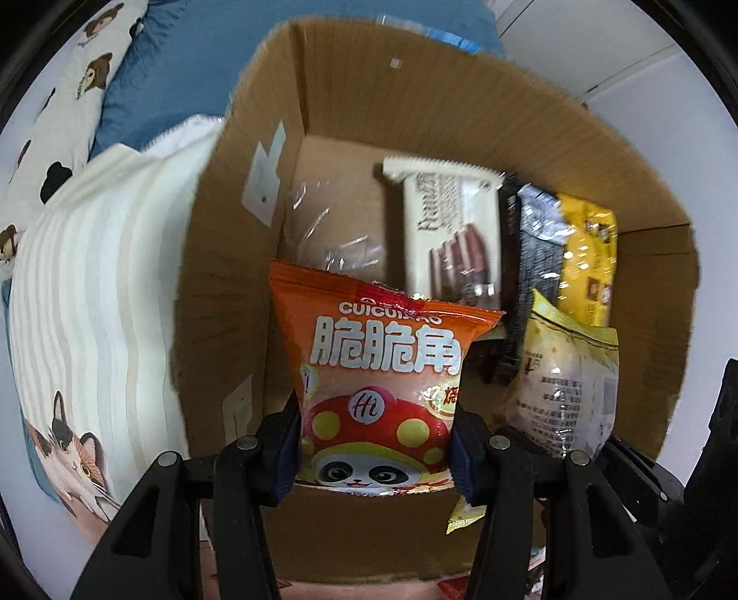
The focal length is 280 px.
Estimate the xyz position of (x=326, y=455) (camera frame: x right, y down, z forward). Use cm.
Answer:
(-1.5, 4.6, 8.3)

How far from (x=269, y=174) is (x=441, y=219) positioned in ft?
0.346

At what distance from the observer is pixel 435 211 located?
0.165 m

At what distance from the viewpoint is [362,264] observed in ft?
0.586

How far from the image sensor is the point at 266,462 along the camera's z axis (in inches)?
2.80

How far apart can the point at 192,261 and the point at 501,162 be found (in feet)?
0.690

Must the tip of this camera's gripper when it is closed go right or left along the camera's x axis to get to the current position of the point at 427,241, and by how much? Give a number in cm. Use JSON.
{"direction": "right", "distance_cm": 3.3}

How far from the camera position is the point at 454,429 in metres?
0.087

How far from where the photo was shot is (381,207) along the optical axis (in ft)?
0.589

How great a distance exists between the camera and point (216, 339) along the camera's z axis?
109 mm

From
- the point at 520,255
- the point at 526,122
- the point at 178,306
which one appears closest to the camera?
the point at 178,306

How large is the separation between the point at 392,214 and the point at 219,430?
0.165 meters

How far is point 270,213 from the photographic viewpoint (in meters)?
0.151

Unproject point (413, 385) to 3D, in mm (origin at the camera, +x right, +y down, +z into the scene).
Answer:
(13, 22, 86)

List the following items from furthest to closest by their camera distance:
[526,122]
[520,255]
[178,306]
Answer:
[520,255] > [526,122] > [178,306]

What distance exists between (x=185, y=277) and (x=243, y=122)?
6.9 cm

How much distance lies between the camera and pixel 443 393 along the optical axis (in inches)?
3.44

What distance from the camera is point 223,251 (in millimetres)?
106

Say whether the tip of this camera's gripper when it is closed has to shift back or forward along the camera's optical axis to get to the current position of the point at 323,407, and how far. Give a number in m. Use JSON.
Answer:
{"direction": "back", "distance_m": 0.046}

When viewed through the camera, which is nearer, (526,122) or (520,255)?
(526,122)

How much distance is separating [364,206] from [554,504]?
0.186 metres

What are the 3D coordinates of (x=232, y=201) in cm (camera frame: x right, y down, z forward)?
(-6.0, -4.9, 10.3)

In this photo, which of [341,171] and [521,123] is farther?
[341,171]

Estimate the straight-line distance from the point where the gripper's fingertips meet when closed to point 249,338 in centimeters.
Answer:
7.7

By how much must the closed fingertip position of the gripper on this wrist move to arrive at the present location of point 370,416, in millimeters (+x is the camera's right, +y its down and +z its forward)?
(-1, -4, -46)

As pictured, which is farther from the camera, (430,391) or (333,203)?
(333,203)

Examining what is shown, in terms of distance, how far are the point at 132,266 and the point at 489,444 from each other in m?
0.226
